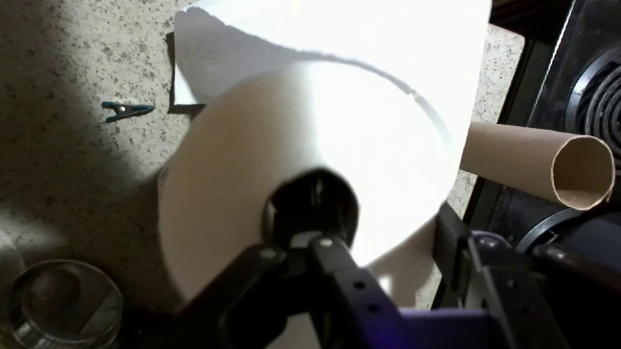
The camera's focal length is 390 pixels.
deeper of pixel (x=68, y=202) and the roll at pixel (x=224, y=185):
pixel (x=68, y=202)
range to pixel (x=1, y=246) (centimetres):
46
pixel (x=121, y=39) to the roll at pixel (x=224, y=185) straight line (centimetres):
37
